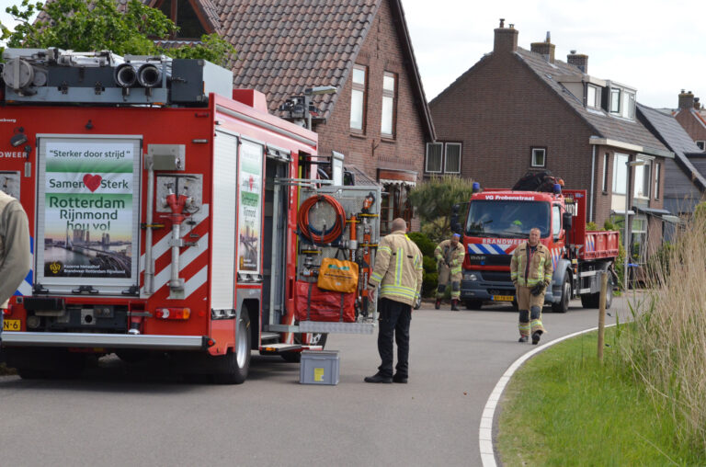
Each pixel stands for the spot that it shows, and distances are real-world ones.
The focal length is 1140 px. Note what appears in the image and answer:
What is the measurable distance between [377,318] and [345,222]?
126cm

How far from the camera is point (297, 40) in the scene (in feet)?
102

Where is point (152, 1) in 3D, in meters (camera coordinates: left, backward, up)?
(5.45, -31.00, 6.29)

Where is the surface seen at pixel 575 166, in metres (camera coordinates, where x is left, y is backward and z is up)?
(-9.78, -50.19, 2.93)

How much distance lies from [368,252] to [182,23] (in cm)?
1999

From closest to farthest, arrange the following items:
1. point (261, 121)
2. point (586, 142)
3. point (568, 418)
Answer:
1. point (568, 418)
2. point (261, 121)
3. point (586, 142)

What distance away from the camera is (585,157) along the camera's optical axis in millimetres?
49938

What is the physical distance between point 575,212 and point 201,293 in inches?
752

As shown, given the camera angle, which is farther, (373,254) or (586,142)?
(586,142)

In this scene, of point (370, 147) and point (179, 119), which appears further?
point (370, 147)

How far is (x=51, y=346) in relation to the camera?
11.1 meters

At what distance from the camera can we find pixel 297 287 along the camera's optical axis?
13.2 m

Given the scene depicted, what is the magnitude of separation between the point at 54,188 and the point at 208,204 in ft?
5.03

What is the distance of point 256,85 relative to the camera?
3028cm

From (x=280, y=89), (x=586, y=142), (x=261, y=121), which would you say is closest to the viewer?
(x=261, y=121)

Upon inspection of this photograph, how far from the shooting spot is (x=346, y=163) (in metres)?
31.9

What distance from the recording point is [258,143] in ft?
40.8

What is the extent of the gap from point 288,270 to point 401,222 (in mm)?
1453

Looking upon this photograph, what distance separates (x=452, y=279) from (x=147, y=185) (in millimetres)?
17388

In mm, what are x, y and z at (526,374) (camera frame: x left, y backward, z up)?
(-2148, -14172, -1749)

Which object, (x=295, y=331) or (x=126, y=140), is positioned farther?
(x=295, y=331)

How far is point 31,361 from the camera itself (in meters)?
12.0

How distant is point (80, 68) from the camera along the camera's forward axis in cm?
1120
